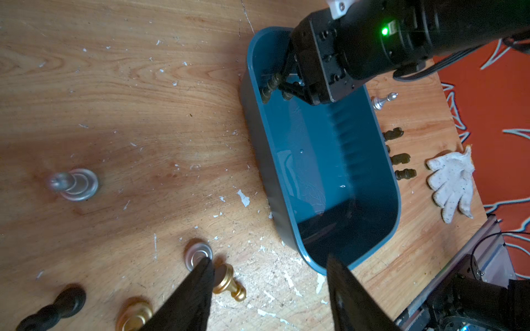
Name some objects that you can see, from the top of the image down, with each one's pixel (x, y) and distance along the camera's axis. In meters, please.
1. white glove: [451, 180], 0.427 m
2. blue plastic bin: [329, 181], 0.272 m
3. silver chess piece: [75, 185], 0.142 m
4. silver chess piece: [198, 250], 0.176 m
5. gold chess piece: [224, 280], 0.169 m
6. black chess piece: [70, 301], 0.134 m

